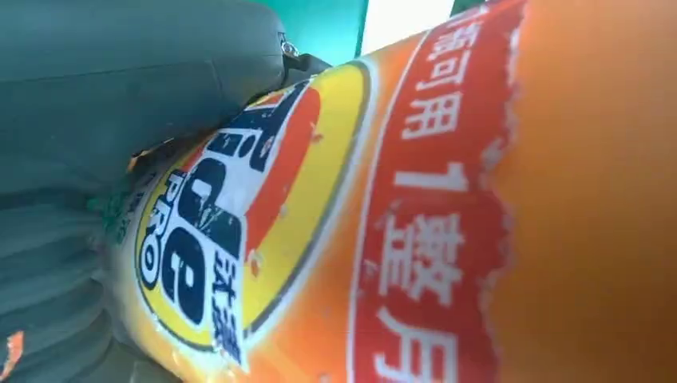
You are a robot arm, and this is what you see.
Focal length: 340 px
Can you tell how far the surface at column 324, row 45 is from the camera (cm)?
60.4 centimetres

